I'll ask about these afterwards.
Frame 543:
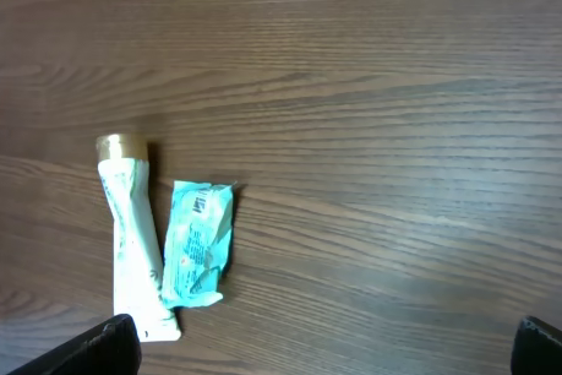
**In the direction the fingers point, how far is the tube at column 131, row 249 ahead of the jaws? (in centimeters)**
25.6

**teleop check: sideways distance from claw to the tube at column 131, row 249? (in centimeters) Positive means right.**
-19.0

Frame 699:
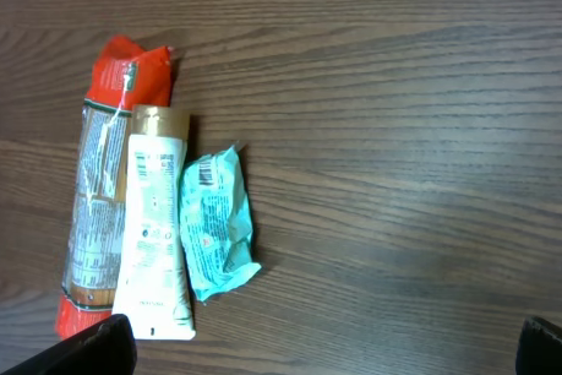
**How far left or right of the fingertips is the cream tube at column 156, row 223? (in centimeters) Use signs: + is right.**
-14.5

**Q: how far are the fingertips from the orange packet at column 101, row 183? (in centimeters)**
33.0

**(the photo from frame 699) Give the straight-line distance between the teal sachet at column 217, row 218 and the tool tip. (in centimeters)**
25.5

